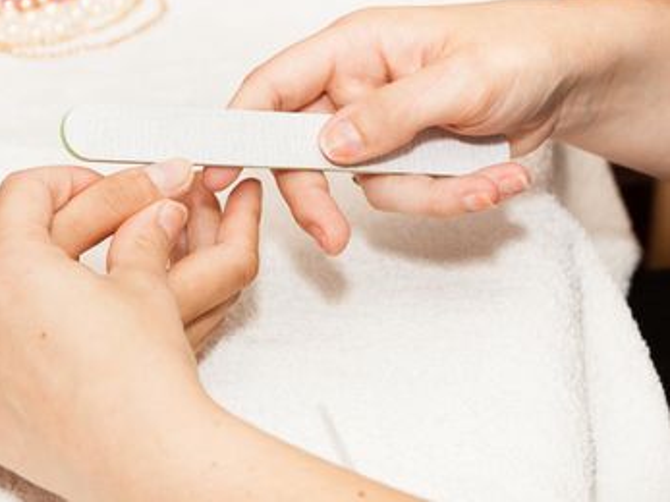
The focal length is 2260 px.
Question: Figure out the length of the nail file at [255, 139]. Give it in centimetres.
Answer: Roughly 16.8 cm.

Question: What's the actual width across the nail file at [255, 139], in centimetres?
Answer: Roughly 2.0 cm.

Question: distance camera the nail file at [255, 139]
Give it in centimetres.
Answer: Roughly 85.0 cm.

